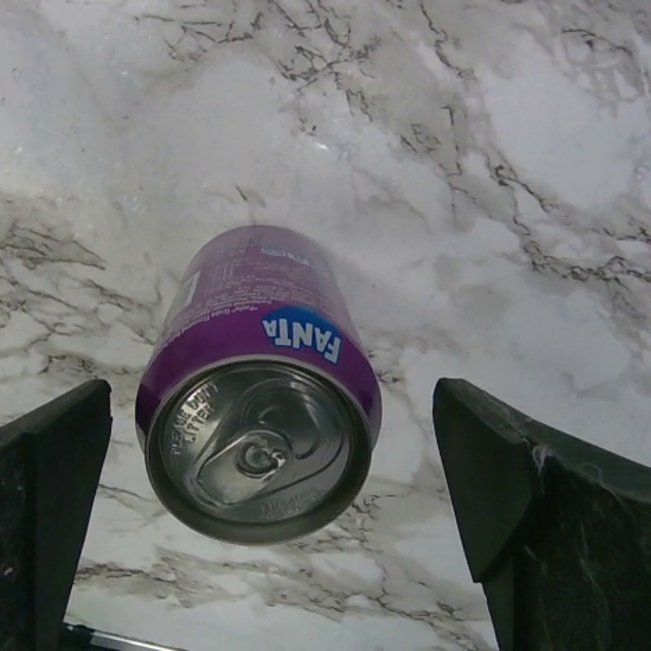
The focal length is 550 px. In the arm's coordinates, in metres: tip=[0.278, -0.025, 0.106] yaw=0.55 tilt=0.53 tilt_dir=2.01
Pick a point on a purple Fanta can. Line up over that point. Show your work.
Purple Fanta can: at (259, 397)
Going straight down, the gripper lands at: (272, 386)
Error right in the picture ~ -0.003 m
Error up in the picture ~ 0.008 m (measured in the arm's xy plane; from this camera angle, the point appears below the landing spot)
Picture right, in the arm's axes = (cos(yaw), sin(yaw)) = (cos(0.55), sin(0.55)) = (0.853, 0.523)
Picture up, in the arm's axes = (-sin(yaw), cos(yaw)) = (-0.523, 0.853)
Move = error right * picture right + error up * picture up = -0.003 * (0.853, 0.523) + 0.008 * (-0.523, 0.853) = (-0.007, 0.005) m
Target = tip + move = (0.278, -0.025) + (-0.007, 0.005) = (0.271, -0.020) m
Length of the move = sqrt((-0.007)**2 + 0.005**2) = 0.009 m
Lined up before the move (within 0.02 m)? 0.009 < 0.02, so yes
